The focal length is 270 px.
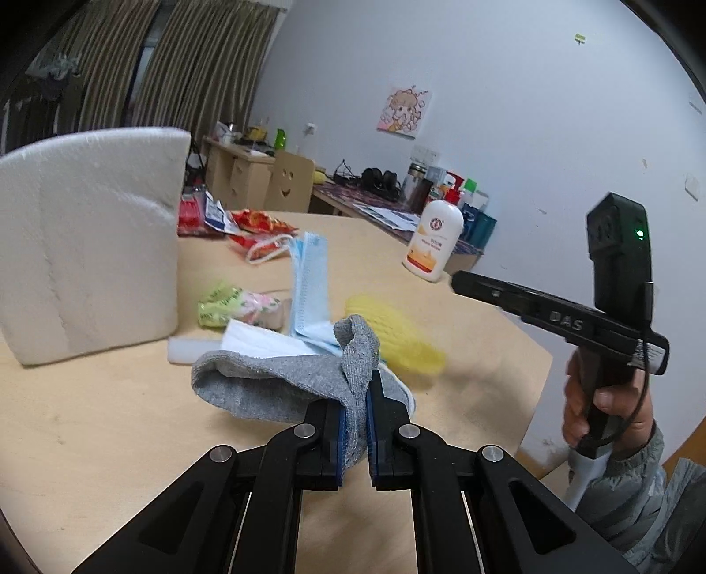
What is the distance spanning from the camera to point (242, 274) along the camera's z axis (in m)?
0.31

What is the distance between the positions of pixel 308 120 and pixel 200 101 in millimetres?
1734

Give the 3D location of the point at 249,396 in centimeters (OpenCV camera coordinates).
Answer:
(-5.3, 4.6, 12.6)

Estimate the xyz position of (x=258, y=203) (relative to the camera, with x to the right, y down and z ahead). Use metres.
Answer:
(-0.592, -0.641, 1.525)

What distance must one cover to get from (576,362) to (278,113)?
9.436ft

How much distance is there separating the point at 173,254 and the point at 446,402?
0.858 ft

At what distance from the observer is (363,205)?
0.87m

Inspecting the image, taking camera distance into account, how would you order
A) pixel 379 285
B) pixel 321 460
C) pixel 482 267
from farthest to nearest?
pixel 482 267 > pixel 379 285 > pixel 321 460

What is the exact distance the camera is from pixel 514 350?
379 mm

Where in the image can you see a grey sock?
(282,379)

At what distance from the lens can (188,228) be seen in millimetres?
325

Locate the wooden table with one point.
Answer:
[88,441]

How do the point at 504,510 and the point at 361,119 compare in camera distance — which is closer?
the point at 504,510

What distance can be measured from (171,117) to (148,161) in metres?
3.40

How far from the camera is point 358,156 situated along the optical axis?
1.48 metres

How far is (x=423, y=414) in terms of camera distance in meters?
0.22

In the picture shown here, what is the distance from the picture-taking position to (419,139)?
1169 millimetres

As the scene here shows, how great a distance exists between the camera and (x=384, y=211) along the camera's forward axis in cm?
90.3

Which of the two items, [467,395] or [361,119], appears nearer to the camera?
[467,395]
